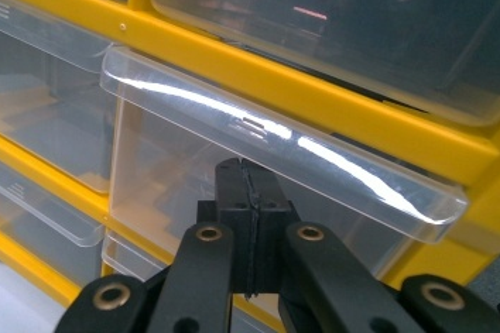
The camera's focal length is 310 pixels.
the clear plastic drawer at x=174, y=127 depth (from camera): 12.3 cm.
